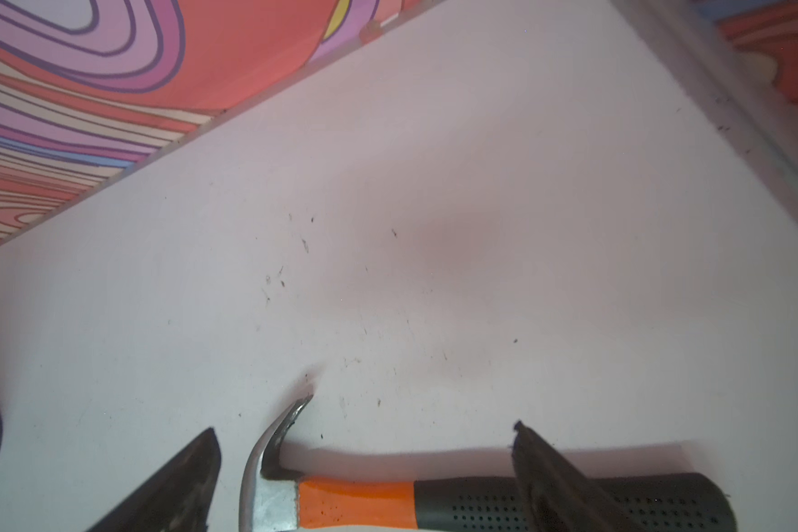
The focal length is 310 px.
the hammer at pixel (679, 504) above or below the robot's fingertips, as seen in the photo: below
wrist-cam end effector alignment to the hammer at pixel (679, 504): 14.3 centimeters to the right and 6.5 centimeters down
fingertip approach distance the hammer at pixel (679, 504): 2.0 centimeters
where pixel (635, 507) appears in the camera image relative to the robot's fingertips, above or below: below
